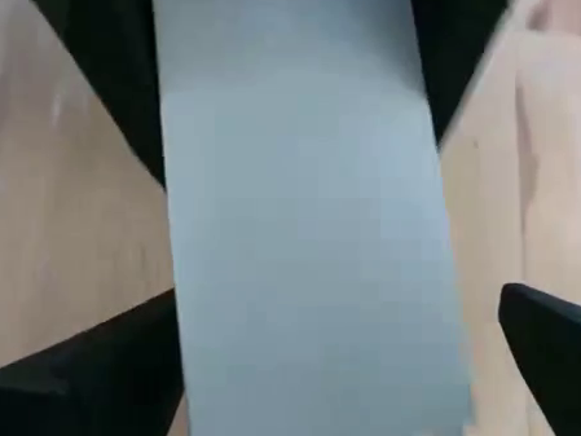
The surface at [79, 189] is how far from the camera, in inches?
4.9 inches
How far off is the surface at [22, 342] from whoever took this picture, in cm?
11.7 centimeters
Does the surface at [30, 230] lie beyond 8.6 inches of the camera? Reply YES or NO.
NO
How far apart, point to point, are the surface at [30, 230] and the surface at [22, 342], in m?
0.031 meters
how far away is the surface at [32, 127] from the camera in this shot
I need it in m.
0.125 meters
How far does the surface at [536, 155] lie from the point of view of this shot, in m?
0.153 meters
